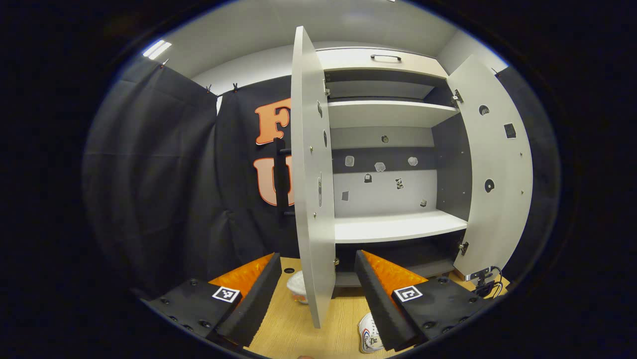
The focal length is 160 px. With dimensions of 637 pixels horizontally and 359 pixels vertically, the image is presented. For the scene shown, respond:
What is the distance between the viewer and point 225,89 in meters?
1.033

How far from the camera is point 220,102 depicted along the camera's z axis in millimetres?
954

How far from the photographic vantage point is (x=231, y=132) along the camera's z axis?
3.026 ft

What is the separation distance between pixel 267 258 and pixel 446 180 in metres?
0.715

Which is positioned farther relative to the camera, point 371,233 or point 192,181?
point 192,181

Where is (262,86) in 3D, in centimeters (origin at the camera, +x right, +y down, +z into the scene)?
(-40.7, -77.7, 91.5)

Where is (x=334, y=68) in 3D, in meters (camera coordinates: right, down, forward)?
(0.056, -0.458, 0.433)

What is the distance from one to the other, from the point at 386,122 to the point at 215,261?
1.284 metres

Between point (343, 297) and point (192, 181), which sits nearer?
point (343, 297)

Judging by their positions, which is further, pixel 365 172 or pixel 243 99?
pixel 243 99

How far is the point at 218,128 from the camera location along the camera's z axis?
0.931 m

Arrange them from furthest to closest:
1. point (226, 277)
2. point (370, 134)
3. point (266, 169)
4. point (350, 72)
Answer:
point (266, 169) → point (370, 134) → point (350, 72) → point (226, 277)

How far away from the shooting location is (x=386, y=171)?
0.660 m

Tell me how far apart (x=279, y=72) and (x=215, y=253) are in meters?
1.582

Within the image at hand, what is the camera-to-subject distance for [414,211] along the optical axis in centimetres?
62.8

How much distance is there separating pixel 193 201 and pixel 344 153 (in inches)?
36.56

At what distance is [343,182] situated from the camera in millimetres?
692

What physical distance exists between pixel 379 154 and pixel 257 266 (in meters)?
0.670

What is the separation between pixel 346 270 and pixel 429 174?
2.023 feet

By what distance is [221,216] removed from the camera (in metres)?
0.878

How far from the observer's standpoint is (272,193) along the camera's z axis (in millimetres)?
894

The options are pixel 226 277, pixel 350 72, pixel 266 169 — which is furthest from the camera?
pixel 266 169

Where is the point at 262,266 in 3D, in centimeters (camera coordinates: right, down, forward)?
(-5.2, 8.9, 12.1)
